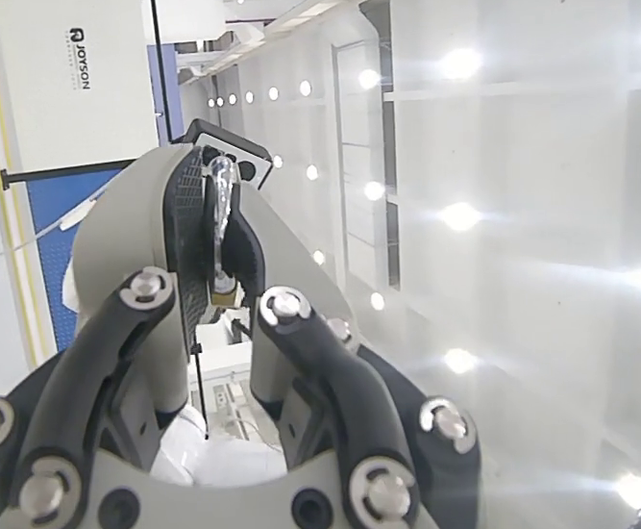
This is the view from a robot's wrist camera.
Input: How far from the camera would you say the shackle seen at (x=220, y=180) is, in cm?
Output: 11.9
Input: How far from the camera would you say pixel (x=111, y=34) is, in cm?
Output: 248.2
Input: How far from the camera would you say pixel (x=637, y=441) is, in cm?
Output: 484.9
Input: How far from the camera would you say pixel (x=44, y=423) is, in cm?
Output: 6.6
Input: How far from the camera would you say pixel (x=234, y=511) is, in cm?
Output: 6.5
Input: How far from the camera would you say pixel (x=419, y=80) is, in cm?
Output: 539.4
